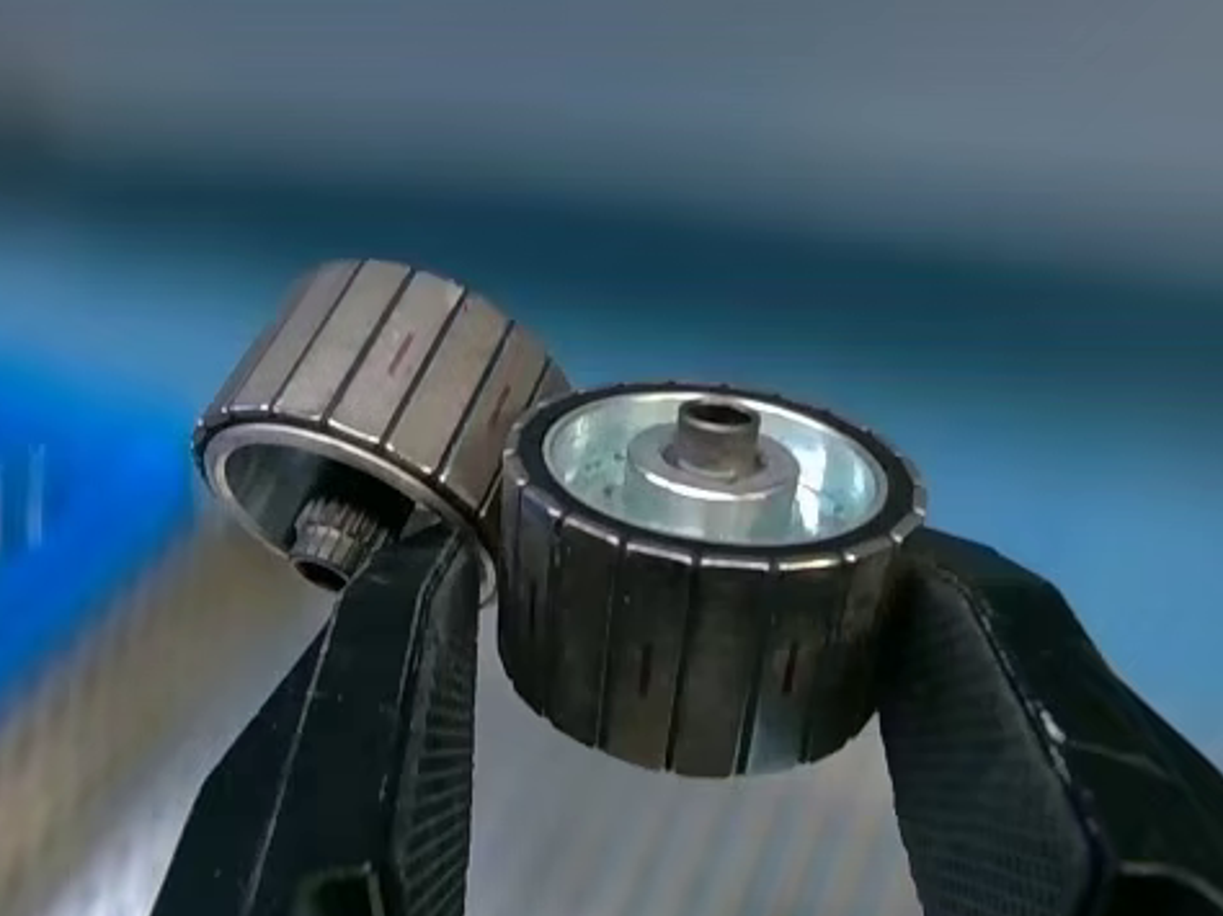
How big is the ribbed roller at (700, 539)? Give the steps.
Actual size ≈ 3.4 cm
Edge pixels: (641, 764), (740, 392)
Size in the image = √((740 − 641)² + (764 − 392)²) = 385 px
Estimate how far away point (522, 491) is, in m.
0.085
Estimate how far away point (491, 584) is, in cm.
10.1
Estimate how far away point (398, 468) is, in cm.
9.5
